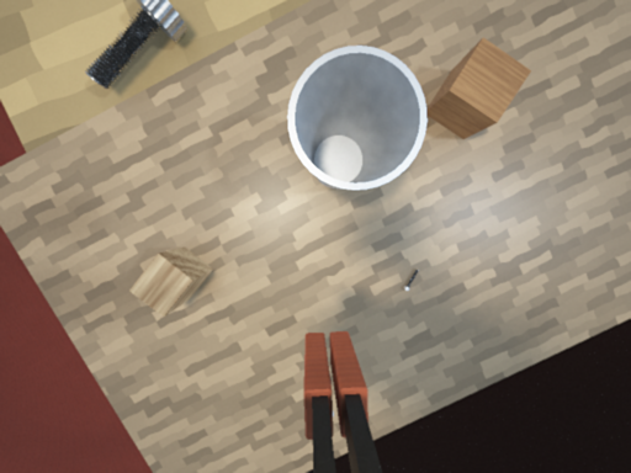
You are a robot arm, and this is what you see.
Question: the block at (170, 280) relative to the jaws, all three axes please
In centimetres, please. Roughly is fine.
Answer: Estimate: 11 cm to the left, 1 cm up and 8 cm forward.

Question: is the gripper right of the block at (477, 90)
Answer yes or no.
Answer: no

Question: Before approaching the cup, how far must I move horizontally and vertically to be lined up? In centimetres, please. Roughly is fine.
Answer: Shift it 3 cm to the right and 12 cm up.

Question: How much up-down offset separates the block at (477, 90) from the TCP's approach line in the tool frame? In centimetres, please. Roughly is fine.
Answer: 14 cm up.

